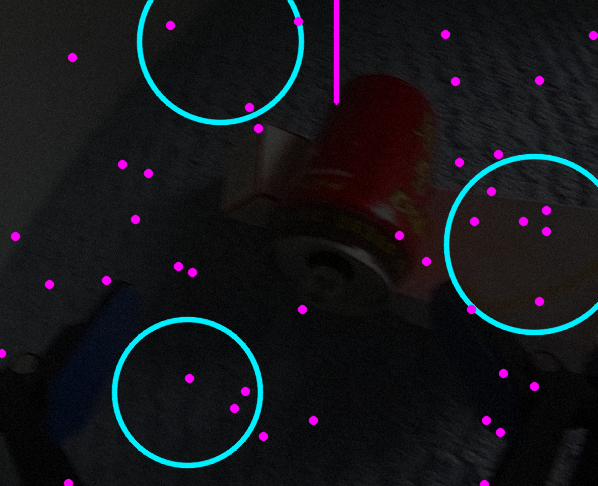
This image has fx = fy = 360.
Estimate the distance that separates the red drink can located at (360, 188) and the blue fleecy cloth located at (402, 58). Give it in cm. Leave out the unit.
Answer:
18.6
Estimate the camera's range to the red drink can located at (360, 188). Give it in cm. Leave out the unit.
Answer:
13.0
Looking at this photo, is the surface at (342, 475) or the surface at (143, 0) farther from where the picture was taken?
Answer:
surface at (143, 0)
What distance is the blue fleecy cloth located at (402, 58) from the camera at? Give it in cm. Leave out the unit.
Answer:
25.3
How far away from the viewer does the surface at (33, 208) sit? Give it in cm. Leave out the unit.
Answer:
26.2
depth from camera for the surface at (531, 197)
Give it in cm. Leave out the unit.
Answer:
20.2
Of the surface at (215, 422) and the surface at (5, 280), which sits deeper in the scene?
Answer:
surface at (5, 280)
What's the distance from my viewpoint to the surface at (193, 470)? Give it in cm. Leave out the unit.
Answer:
20.0
